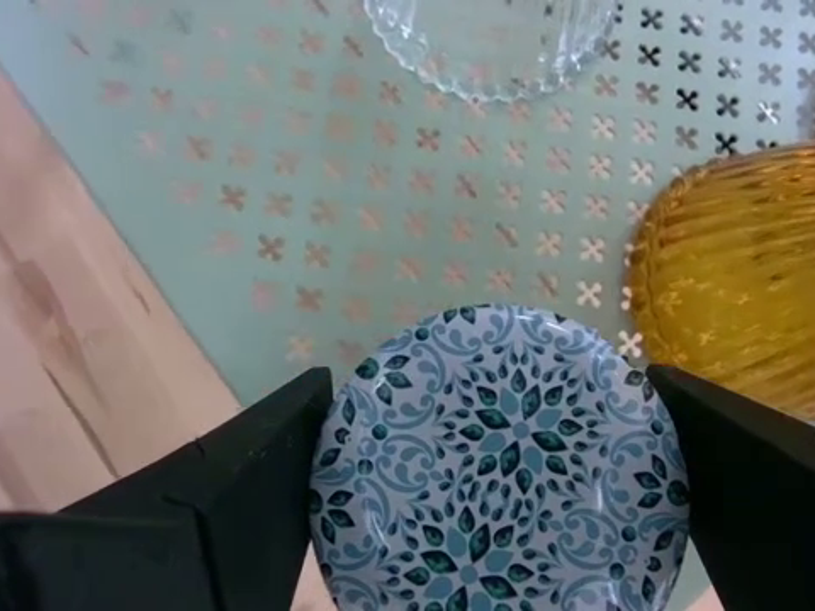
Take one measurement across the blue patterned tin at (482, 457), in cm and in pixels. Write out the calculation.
Physical size ≈ 5.9 cm
Opposite edges: (314, 457), (683, 457)
Size in pixels = 683 - 314 = 369 px
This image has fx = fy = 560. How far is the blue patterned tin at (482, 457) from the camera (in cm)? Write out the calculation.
Distance from the camera = focal length · physical size / size in pixels = 560 · 5.9 / 369 = 9.0 cm
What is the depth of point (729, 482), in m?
0.082
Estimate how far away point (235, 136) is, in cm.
13.7
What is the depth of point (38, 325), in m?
0.272
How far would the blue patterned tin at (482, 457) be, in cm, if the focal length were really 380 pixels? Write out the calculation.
Distance from the camera = focal length · physical size / size in pixels = 380 · 5.9 / 369 = 6.1 cm
